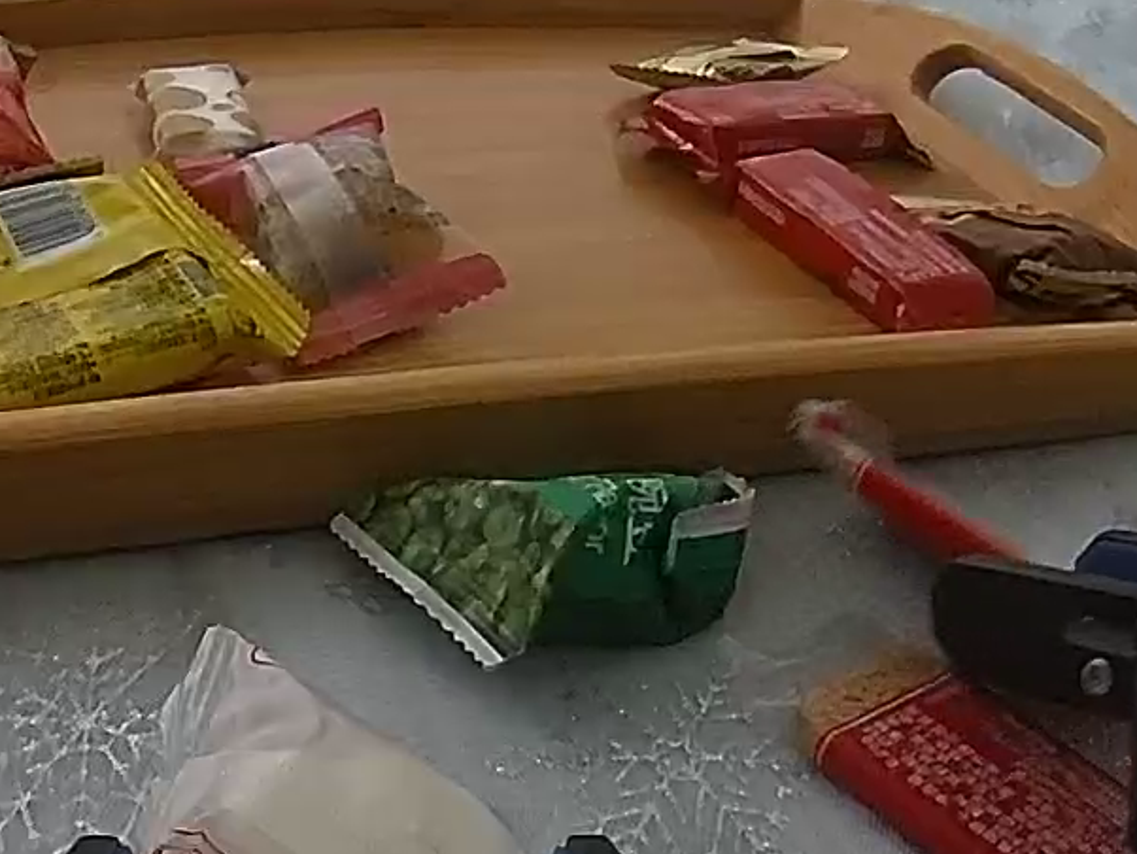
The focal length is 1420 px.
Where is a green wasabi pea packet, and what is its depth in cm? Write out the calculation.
Position in the image: (586, 554)
Edge pixels: (381, 574), (738, 565)
Apparent size = sqrt((738 - 381)**2 + (574 - 565)**2) = 357 px
Real size ~ 5.5 cm
Depth = focal length * real size / apparent size = 1420 * 5.5 / 357 = 21.9 cm
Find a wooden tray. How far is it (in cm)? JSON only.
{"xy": [480, 101], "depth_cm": 38.3}
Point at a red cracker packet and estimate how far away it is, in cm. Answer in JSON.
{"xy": [911, 741], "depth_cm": 18.6}
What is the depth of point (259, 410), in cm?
22.1
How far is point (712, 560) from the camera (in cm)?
21.0
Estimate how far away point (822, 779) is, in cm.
19.3
